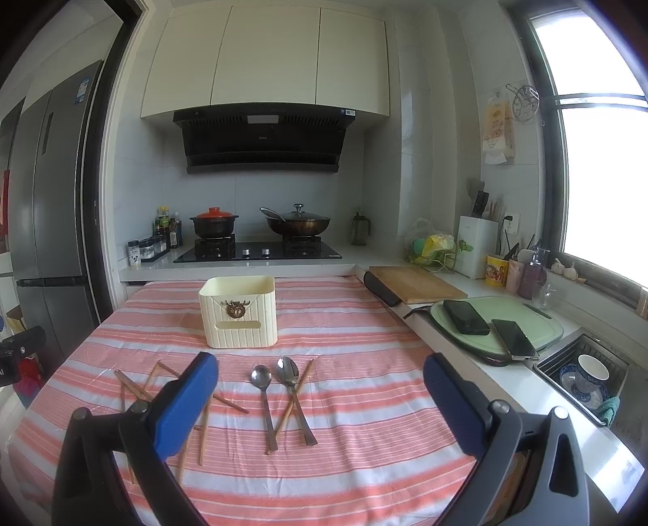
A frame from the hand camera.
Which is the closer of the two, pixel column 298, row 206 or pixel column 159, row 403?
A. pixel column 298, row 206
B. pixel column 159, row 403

B

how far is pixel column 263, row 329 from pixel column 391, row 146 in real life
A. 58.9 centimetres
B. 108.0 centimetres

B

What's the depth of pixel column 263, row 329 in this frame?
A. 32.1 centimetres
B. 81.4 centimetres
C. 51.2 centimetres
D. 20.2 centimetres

C

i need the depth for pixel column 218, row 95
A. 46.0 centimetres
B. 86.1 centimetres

B

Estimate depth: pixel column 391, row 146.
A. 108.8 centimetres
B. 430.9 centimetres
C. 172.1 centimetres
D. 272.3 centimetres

A

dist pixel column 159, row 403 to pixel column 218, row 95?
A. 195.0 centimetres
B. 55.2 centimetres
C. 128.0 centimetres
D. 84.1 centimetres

C

